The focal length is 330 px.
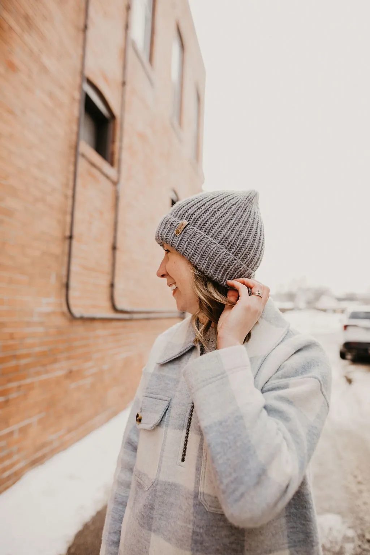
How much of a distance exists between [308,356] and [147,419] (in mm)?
672

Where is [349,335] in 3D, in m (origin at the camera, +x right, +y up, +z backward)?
(5.20, -1.83, -10.34)

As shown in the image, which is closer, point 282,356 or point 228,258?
point 282,356

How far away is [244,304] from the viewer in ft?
3.91

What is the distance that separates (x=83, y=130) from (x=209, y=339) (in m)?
4.01

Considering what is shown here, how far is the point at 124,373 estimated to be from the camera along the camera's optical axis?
5.11m

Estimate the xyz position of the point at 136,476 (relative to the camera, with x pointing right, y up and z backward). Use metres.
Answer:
(-0.20, -0.80, -1.31)

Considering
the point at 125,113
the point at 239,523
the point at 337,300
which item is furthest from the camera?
the point at 337,300

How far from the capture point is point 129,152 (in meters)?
5.27

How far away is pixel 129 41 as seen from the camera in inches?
199

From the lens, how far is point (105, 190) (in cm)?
456

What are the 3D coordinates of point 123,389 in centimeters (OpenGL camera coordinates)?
(-96, -174, -509)

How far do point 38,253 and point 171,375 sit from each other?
2364mm

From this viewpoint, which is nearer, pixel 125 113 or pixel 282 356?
pixel 282 356

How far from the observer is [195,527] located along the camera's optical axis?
3.57 ft

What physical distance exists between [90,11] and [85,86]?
854 millimetres

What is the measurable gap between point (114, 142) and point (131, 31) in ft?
6.00

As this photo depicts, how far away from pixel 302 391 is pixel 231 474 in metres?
0.33

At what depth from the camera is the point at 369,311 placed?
10750 mm

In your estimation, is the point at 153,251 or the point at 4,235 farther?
the point at 153,251

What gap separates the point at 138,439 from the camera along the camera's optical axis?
1.45m

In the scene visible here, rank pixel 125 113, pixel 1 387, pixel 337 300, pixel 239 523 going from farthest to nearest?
1. pixel 337 300
2. pixel 125 113
3. pixel 1 387
4. pixel 239 523

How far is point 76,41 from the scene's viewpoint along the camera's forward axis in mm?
3732
